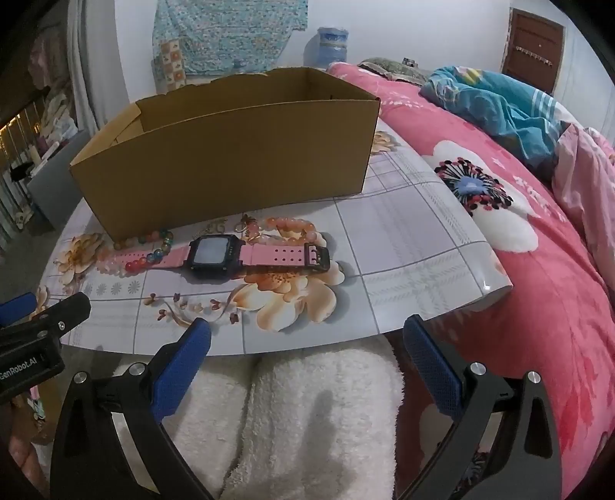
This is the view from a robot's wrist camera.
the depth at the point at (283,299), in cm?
18.3 centimetres

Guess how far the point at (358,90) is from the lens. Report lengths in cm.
19.5 centimetres

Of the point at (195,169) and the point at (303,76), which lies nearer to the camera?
the point at (195,169)

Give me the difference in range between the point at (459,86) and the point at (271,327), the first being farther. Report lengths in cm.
28.8 centimetres

